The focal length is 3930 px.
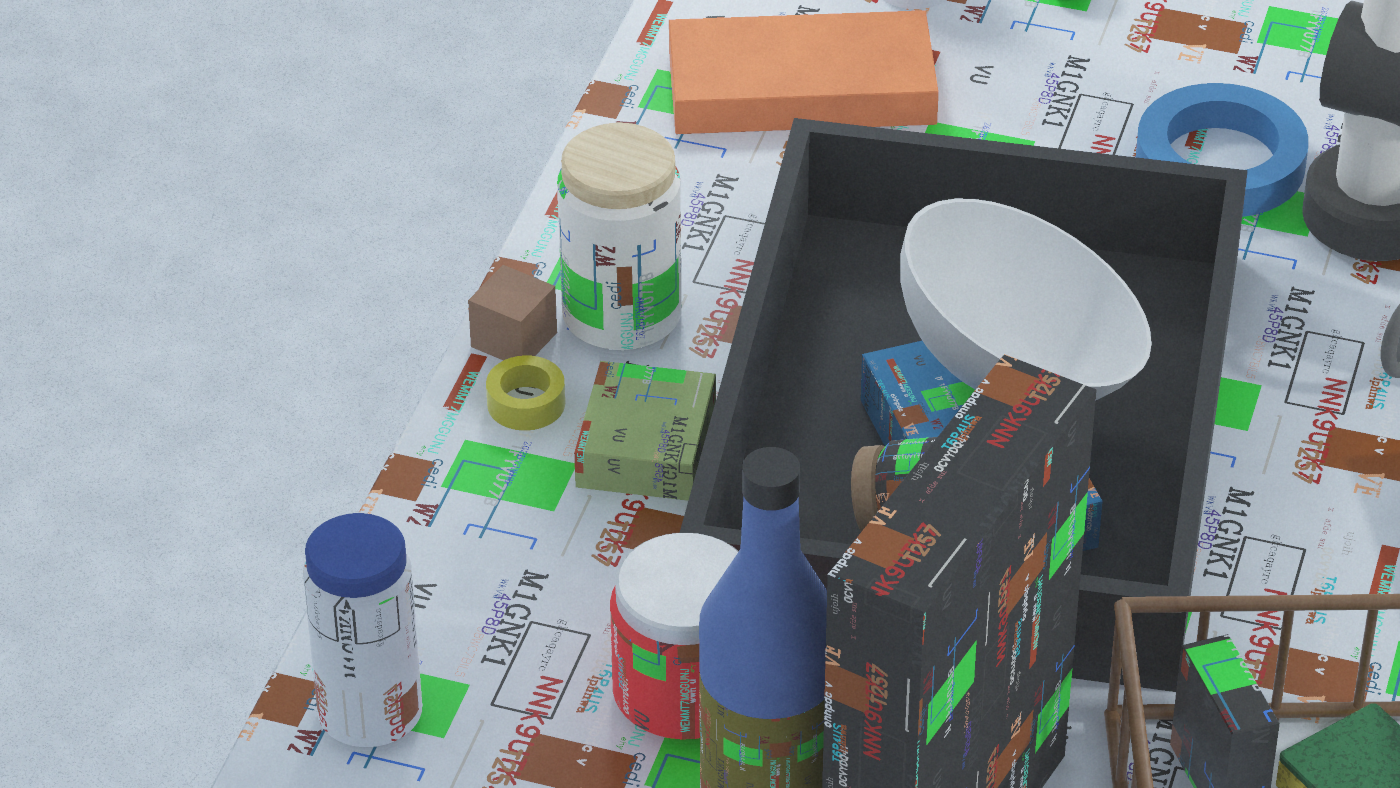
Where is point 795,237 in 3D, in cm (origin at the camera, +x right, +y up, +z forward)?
(6.3, 10.3, 259.2)

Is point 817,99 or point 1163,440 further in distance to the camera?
point 817,99

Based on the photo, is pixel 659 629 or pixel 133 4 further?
pixel 133 4

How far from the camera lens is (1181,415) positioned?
2.50 m

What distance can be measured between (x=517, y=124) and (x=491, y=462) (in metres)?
1.43

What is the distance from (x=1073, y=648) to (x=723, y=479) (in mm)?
272

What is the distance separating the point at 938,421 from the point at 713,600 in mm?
375

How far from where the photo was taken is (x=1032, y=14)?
2811 millimetres

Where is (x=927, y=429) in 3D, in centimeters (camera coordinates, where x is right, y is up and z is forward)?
(14.0, -2.2, 243.0)

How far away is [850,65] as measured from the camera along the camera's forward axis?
2.72m

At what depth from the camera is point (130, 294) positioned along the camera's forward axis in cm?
368.2

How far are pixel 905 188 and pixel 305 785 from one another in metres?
0.61

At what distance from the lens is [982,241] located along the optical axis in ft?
8.18

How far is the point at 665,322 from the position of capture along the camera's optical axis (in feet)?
8.34

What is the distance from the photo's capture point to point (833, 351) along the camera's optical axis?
8.347 ft

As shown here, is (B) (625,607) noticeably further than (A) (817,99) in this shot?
No

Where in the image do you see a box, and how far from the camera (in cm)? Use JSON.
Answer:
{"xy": [802, 71], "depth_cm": 271.6}

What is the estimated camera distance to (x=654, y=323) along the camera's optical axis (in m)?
2.54
